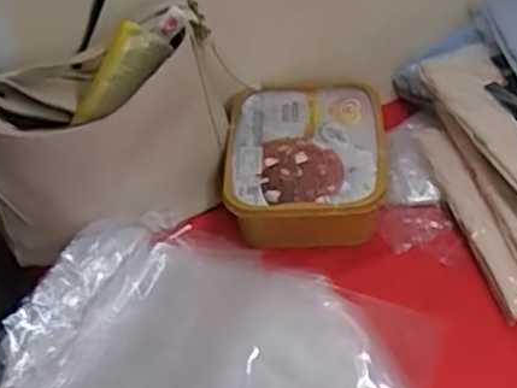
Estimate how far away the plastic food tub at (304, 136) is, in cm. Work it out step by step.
Edge pixels: (304, 83), (304, 248)
Physical size ≈ 18.1 cm
Size in the image = 248 − 83 = 165 px
Focal length ≈ 750 px
Depth = focal length × physical size ÷ size in the image = 750 × 18.1 ÷ 165 = 82.3 cm
